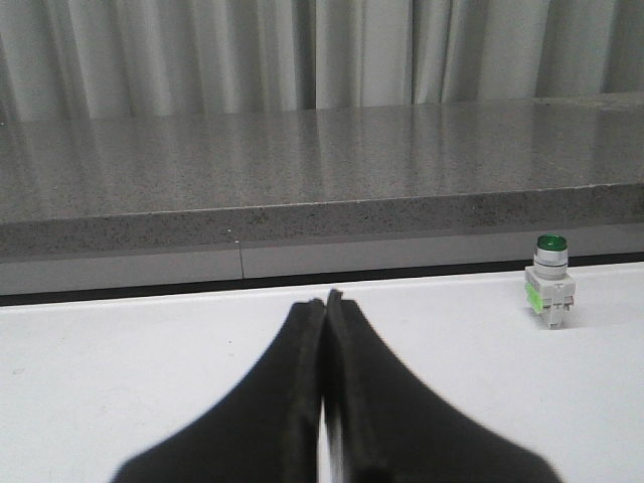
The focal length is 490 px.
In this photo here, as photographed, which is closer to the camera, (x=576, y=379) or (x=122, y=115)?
(x=576, y=379)

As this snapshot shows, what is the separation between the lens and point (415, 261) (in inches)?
21.76

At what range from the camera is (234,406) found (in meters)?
0.073

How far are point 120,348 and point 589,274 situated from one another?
484mm

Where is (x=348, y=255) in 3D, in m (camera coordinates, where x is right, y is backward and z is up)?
(0.029, -0.545, -0.040)

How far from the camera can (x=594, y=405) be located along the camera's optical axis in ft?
1.176

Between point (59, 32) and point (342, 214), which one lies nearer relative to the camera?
point (342, 214)

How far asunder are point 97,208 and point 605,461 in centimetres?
49.4

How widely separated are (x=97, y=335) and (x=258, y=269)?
0.558 ft

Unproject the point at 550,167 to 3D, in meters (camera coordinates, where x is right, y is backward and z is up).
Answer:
(0.267, -0.582, 0.060)

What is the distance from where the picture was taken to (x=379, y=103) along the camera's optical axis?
1.098 meters

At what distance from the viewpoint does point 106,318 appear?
49.8 centimetres

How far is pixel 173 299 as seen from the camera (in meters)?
0.527

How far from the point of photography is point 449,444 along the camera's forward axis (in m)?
0.062

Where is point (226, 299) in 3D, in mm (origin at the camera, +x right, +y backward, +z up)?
(-101, -522, -85)

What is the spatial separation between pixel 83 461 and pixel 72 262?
0.246 m

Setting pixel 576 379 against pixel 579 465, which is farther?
pixel 576 379

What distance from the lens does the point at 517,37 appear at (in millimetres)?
1106

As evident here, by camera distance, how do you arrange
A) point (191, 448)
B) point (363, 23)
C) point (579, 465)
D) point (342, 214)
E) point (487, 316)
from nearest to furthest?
point (191, 448) < point (579, 465) < point (487, 316) < point (342, 214) < point (363, 23)

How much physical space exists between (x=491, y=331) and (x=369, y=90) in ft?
2.451

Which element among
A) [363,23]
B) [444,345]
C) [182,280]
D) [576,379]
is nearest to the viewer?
[576,379]

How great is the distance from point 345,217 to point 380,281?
0.086 m

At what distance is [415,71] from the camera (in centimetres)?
110.2
